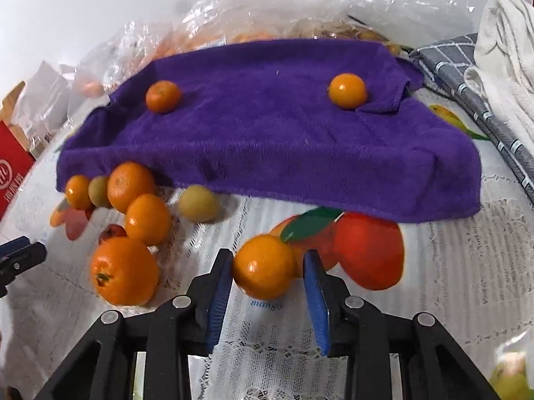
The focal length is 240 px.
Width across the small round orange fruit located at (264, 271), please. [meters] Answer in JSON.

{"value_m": 0.028}

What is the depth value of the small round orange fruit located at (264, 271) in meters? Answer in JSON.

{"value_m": 0.099}

